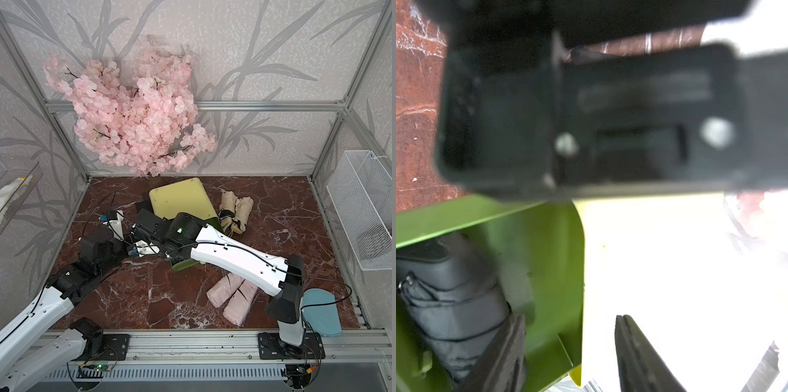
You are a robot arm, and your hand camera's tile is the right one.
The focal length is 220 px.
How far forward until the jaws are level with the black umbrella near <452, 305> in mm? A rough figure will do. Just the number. 23
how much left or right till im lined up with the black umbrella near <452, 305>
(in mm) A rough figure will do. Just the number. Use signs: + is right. -66
